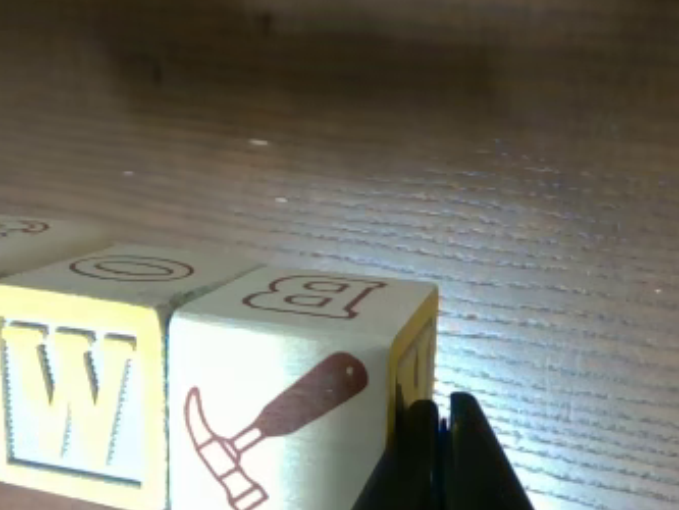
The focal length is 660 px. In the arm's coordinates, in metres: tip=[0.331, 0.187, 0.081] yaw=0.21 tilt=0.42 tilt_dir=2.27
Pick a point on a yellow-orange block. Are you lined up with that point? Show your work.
Yellow-orange block: at (80, 396)
Spot straight below the gripper: (492, 318)
Error right in the picture ~ -0.042 m
Error up in the picture ~ 0.011 m (measured parallel to the ground, though from here the point appears below the landing spot)
Picture right, in the arm's axes = (cos(yaw), sin(yaw)) = (cos(0.21), sin(0.21)) = (0.978, 0.208)
Picture up, in the arm's axes = (-sin(yaw), cos(yaw)) = (-0.208, 0.978)
Move = error right * picture right + error up * picture up = -0.042 * (0.978, 0.208) + 0.011 * (-0.208, 0.978) = (-0.043, 0.002) m
Goal = tip + move = (0.331, 0.187) + (-0.043, 0.002) = (0.288, 0.189) m
Length of the move = sqrt((-0.043)**2 + 0.002**2) = 0.043 m
Lined up (within 0.02 m)? 0.043 >= 0.02, so no
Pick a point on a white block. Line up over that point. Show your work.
White block: at (278, 427)
Spot straight below the gripper: (492, 318)
Error right in the picture ~ -0.016 m
Error up in the picture ~ 0.008 m (measured parallel to the ground, though from here the point appears below the landing spot)
Picture right, in the arm's axes = (cos(yaw), sin(yaw)) = (cos(0.21), sin(0.21)) = (0.978, 0.208)
Picture up, in the arm's axes = (-sin(yaw), cos(yaw)) = (-0.208, 0.978)
Move = error right * picture right + error up * picture up = -0.016 * (0.978, 0.208) + 0.008 * (-0.208, 0.978) = (-0.017, 0.004) m
Goal = tip + move = (0.331, 0.187) + (-0.017, 0.004) = (0.314, 0.191) m
Length of the move = sqrt((-0.017)**2 + 0.004**2) = 0.017 m
Lined up already (within 0.02 m)? 0.017 < 0.02, so yes
